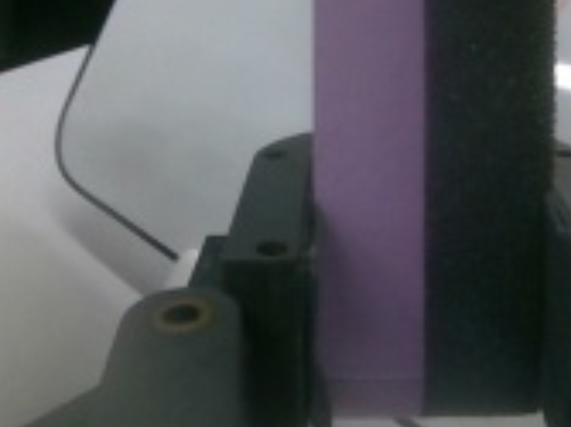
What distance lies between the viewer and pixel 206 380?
0.208 ft

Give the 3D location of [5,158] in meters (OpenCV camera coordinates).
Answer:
(-0.151, -0.031, 0.417)

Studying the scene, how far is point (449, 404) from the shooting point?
90 millimetres

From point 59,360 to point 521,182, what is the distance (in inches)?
8.99

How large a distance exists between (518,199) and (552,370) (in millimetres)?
20

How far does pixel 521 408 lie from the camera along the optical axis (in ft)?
0.293

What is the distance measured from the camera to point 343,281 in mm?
89

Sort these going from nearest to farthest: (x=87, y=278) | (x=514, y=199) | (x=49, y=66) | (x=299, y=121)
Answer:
(x=514, y=199), (x=299, y=121), (x=87, y=278), (x=49, y=66)

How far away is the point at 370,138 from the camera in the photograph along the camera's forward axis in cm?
8.5

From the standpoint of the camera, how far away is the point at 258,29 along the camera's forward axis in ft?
0.901

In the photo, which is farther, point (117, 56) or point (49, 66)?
point (49, 66)

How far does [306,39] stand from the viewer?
0.257 metres

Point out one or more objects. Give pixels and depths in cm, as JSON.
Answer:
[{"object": "eraser", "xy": [432, 66], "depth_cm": 8.3}]

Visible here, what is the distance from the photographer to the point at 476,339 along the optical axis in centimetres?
8.8

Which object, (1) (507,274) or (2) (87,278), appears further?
(2) (87,278)

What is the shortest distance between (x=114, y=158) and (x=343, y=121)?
9.53 inches

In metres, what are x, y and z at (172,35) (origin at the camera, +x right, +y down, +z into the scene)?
(-0.046, -0.074, 0.308)
